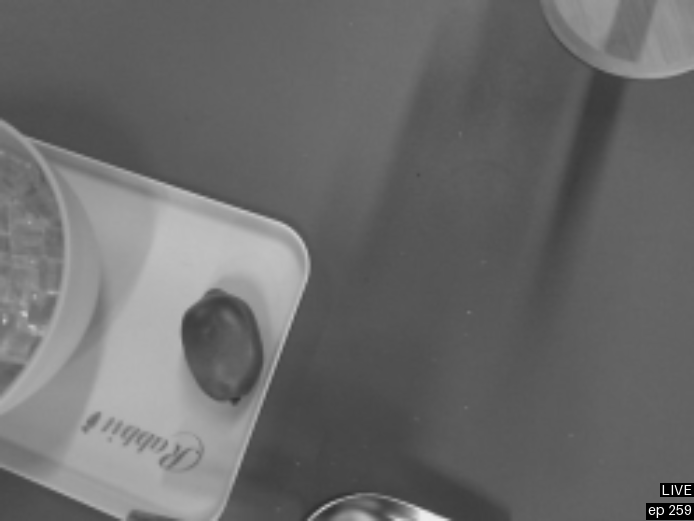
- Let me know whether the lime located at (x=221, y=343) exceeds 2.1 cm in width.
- Yes.
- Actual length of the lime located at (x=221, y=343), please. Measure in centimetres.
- 7.5 cm.
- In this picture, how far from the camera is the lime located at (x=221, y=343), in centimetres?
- 31.1 cm.
